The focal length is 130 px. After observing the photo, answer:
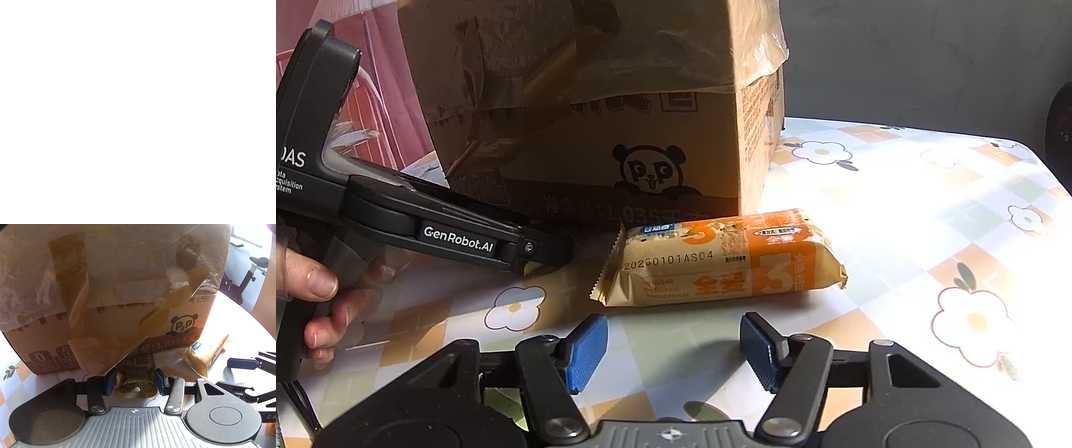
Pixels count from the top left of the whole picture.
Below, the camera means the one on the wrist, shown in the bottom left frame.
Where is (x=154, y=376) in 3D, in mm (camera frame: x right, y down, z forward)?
(22, 40, 142)

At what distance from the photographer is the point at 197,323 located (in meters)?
0.180

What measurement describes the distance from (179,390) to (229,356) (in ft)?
0.590

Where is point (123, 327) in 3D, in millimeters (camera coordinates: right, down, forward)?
(-12, -13, 133)

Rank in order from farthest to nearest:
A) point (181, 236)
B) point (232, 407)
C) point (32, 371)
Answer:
point (32, 371) > point (181, 236) > point (232, 407)

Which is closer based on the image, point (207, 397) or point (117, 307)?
point (207, 397)

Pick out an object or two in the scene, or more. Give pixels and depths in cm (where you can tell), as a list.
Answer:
- exercise bike [249, 272]
- cardboard box [181, 334]: 18.5 cm
- small golden snack packet [136, 382]: 14.2 cm

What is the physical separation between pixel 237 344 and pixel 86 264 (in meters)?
0.299

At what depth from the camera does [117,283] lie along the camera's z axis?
4.04 inches

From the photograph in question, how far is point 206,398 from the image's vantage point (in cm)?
6.4

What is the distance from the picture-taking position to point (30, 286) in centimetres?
7.7

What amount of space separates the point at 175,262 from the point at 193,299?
59mm

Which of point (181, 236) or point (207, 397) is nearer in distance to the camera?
point (207, 397)

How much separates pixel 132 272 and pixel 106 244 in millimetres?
34

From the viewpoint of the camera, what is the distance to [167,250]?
94mm

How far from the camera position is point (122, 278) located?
0.101 meters

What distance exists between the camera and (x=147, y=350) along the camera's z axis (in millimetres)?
186

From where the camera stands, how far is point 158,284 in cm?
11.4
